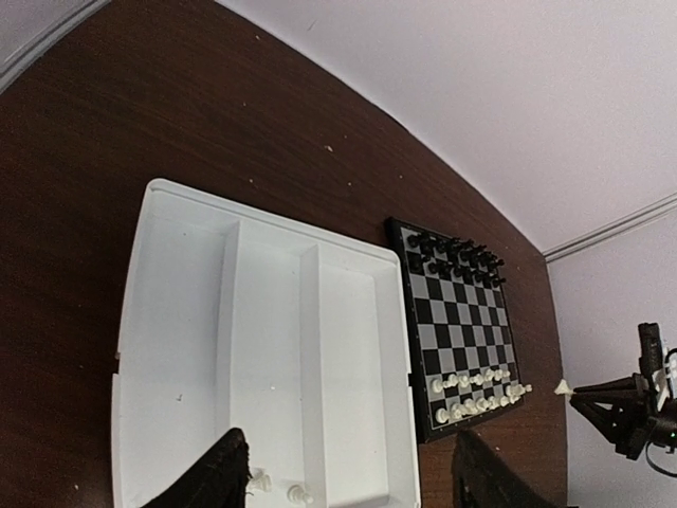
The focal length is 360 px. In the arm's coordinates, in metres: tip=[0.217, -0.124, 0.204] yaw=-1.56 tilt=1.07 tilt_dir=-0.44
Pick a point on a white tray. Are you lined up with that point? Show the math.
White tray: pixel (261, 327)
Going straight down, the gripper lands at: (188, 430)
Gap right in the picture ≈ 0.054 m
Gap up in the picture ≈ 0.095 m
Picture right, in the arm's axes = (cos(yaw), sin(yaw)) = (cos(-1.56), sin(-1.56)) = (0.011, -1.000)
Picture up, in the arm's axes = (-sin(yaw), cos(yaw)) = (1.000, 0.011)
Move = gap right × picture right + gap up × picture up = 0.054 × (0.011, -1.000) + 0.095 × (1.000, 0.011) = (0.096, -0.053) m
Target = tip + move = (0.217, -0.124) + (0.096, -0.053) = (0.313, -0.177) m
Distance to move = √(0.096² + (-0.053)²) = 0.110 m
Lined up (within 0.02 m)? 0.110 ≥ 0.02, so no
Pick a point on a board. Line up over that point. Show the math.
Board: pixel (457, 312)
Going straight down, the gripper lands at: (188, 430)
Gap right in the picture ≈ 0.335 m
Gap up in the picture ≈ 0.169 m
Picture right, in the arm's axes = (cos(yaw), sin(yaw)) = (cos(-1.56), sin(-1.56)) = (0.011, -1.000)
Picture up, in the arm's axes = (-sin(yaw), cos(yaw)) = (1.000, 0.011)
Move = gap right × picture right + gap up × picture up = 0.335 × (0.011, -1.000) + 0.169 × (1.000, 0.011) = (0.173, -0.333) m
Target = tip + move = (0.217, -0.124) + (0.173, -0.333) = (0.390, -0.457) m
Distance to move = √(0.173² + (-0.333)²) = 0.375 m
Lined up already (within 0.02 m)? 0.375 ≥ 0.02, so no
